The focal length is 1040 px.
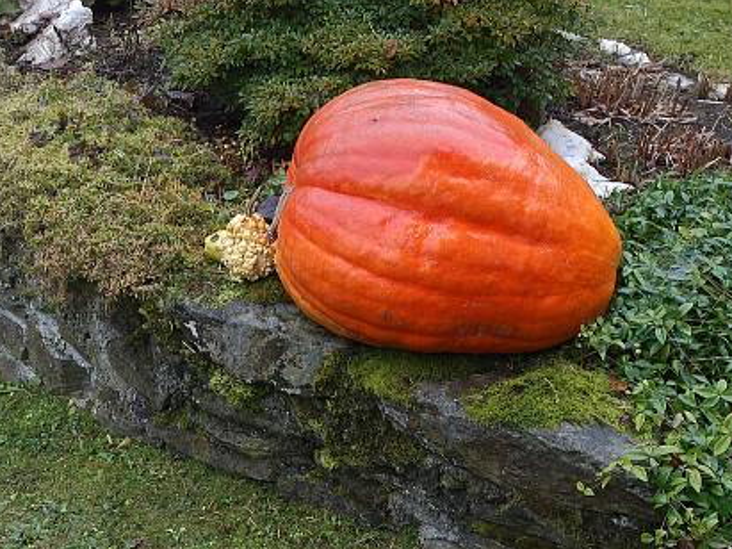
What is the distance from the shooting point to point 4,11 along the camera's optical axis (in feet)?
16.8

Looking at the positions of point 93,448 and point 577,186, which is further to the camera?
point 93,448

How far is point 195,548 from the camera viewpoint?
10.5 ft

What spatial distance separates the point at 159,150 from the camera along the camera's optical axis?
3.91 m

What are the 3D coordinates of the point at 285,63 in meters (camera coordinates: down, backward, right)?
(-0.77, -3.80, -0.30)

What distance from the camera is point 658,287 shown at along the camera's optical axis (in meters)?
3.09

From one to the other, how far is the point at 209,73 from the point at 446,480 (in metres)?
1.77

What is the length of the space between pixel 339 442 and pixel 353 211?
733 millimetres

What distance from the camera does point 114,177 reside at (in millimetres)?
3717

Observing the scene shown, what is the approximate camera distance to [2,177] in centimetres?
369

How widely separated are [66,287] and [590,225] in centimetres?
175

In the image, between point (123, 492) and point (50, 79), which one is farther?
point (50, 79)

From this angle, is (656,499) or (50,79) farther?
(50,79)

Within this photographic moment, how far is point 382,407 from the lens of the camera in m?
2.98

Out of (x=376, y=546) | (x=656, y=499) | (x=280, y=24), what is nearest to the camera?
(x=656, y=499)

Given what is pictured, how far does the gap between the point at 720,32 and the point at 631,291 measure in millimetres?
3918

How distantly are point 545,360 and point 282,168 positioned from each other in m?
1.30

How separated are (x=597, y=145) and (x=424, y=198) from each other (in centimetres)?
177

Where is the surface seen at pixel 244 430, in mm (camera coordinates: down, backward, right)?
(505, -3340, -394)

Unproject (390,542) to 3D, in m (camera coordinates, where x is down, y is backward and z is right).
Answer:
(0.81, -3.15, 0.07)

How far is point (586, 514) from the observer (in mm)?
2745

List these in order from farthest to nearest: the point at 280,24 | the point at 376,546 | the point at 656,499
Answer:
the point at 280,24 → the point at 376,546 → the point at 656,499

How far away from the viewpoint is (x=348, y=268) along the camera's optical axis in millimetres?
2822
